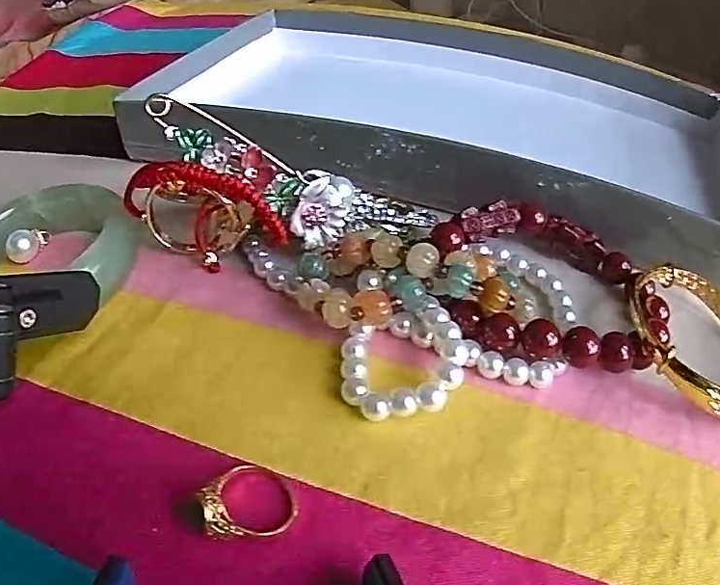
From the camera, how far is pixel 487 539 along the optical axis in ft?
0.42

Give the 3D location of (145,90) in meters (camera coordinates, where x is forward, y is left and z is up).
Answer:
(0.266, 0.098, 0.103)

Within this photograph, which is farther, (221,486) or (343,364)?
(343,364)

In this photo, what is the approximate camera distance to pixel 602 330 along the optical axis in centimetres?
18.5

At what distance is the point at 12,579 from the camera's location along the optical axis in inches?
4.49

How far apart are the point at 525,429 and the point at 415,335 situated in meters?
0.04

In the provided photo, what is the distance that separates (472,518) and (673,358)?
7.4 cm

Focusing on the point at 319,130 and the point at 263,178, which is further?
the point at 319,130

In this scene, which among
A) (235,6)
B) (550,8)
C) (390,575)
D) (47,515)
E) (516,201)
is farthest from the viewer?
(550,8)

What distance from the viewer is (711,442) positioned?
0.15 metres

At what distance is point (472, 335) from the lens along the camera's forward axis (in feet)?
0.56

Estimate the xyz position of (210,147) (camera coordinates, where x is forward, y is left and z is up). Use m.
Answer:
(0.180, 0.045, 0.047)

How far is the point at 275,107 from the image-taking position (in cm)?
30.4

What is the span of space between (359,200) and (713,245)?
0.13m

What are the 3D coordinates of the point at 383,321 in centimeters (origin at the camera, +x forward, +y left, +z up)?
(16.5, -0.6, -0.8)

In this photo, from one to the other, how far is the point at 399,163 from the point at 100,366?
0.424 feet

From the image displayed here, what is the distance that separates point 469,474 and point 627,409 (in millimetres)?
56

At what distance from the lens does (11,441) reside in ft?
0.48

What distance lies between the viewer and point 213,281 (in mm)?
198

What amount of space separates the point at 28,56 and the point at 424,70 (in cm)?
89.2

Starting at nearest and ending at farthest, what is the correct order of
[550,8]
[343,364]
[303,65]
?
[343,364]
[303,65]
[550,8]

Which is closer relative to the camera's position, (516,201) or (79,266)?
(79,266)

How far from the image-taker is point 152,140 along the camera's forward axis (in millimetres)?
255
